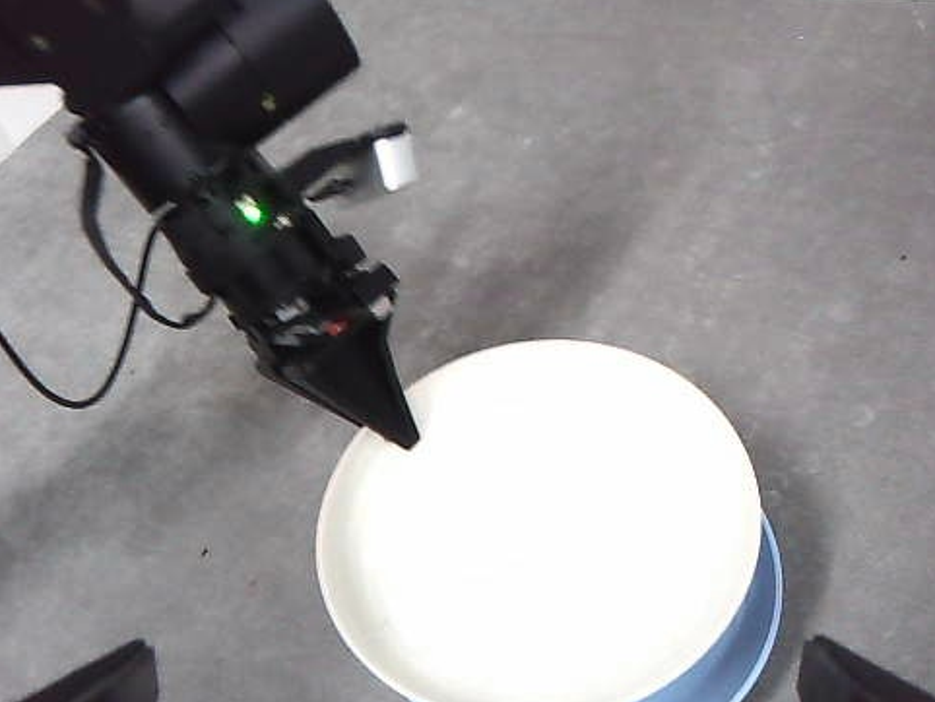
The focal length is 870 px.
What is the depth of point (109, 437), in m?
0.588
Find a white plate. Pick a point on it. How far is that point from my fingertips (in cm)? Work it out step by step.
Where the fingertips would meet: pixel (484, 667), depth ≈ 12.3 cm
White plate: pixel (532, 567), depth ≈ 39.9 cm
Forward = object depth − fingertip depth = 39.9 − 12.3 = 27.6 cm
Right of the fingertips ≈ 2.4 cm
Down from the fingertips ≈ 2.1 cm
Total distance = √(forward² + right² + down²) = √(27.6² + 2.4² + 2.1²) = 27.8 cm
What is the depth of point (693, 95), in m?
0.664
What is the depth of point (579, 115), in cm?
68.0
